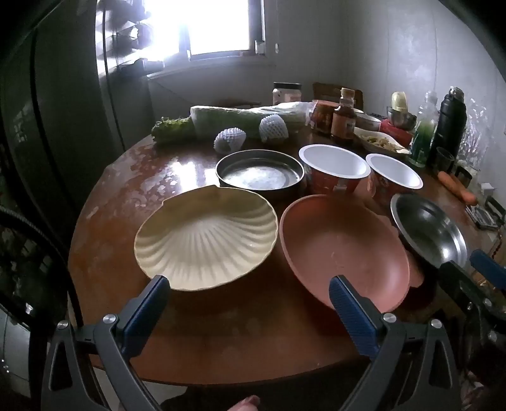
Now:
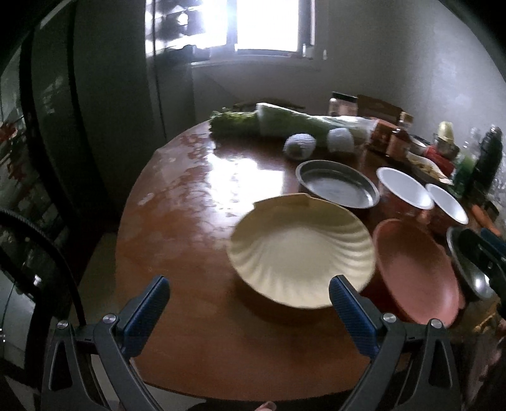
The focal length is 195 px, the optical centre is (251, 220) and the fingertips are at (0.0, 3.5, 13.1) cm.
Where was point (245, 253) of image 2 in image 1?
[152, 248]
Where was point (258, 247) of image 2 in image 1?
[167, 241]
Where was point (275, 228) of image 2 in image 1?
[185, 221]
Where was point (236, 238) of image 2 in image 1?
[143, 235]
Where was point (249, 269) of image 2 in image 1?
[153, 261]
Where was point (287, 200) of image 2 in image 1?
[197, 193]
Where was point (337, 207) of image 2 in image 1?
[248, 192]
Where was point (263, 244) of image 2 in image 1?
[172, 238]
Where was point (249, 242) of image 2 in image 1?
[159, 237]
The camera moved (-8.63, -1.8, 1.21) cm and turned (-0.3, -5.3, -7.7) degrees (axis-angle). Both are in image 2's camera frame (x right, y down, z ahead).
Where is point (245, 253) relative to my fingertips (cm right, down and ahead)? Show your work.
In image 1: (152, 248)
Lens distortion: too large to triangulate
Depth by eye ≈ 18.9 cm
Right of the camera = (x - centre x) · depth / focal length = (245 - 251) · 18.9 / 195 = -0.6 cm
Down from the camera = (y - centre y) · depth / focal length = (253 - 220) · 18.9 / 195 = 3.2 cm
From the fingertips = (right, down, depth) - fingertips = (-0.6, 3.2, 18.9) - (0.0, 3.5, 13.1) = (-0.6, -0.3, 5.8) cm
Would closing now pinch that exact spot? no
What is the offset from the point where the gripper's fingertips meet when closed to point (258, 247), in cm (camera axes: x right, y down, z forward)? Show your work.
In image 1: (167, 241)
Lens distortion: too large to triangulate
Depth by eye ≈ 20.4 cm
Right of the camera = (x - centre x) · depth / focal length = (258 - 251) · 20.4 / 195 = 0.7 cm
Down from the camera = (y - centre y) · depth / focal length = (247 - 220) · 20.4 / 195 = 2.8 cm
From the fingertips = (right, down, depth) - fingertips = (0.7, 2.8, 20.4) - (0.0, 3.5, 13.1) = (0.7, -0.7, 7.3) cm
Would closing now pinch that exact spot? no
